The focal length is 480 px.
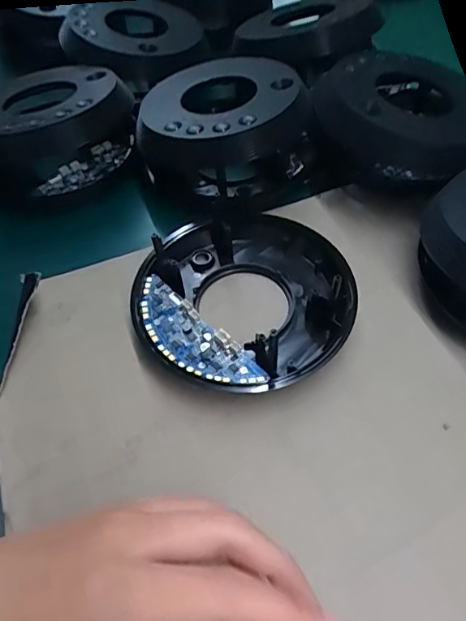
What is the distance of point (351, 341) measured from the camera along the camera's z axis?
0.861ft

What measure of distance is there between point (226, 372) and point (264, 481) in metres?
0.059

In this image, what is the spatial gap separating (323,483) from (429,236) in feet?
0.501

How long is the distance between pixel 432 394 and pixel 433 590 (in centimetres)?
9.3

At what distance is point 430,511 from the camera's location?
0.221 meters

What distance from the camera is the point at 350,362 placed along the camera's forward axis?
0.848 ft

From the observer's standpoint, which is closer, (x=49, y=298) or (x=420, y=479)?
(x=420, y=479)

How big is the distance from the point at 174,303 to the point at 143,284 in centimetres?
2.7

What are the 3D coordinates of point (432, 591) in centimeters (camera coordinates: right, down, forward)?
(8.4, 11.9, 20.2)

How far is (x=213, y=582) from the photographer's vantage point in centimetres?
15.4

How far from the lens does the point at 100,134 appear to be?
35.9 cm

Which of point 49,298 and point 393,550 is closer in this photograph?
point 393,550

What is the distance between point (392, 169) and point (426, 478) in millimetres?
215

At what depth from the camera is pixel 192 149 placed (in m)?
0.325

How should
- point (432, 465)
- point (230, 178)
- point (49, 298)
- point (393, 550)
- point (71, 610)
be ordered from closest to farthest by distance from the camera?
1. point (71, 610)
2. point (393, 550)
3. point (432, 465)
4. point (49, 298)
5. point (230, 178)

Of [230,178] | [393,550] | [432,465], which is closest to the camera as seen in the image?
[393,550]

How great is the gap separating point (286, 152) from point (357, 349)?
15.9 centimetres

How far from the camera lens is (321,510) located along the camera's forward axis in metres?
0.226

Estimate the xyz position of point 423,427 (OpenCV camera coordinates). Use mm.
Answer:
(97, 60, 246)

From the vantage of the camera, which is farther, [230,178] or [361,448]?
[230,178]

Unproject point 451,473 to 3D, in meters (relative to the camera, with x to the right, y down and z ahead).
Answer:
(0.105, 0.079, 0.231)

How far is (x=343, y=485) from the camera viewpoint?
23.1cm

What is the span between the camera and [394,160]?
1.125 ft
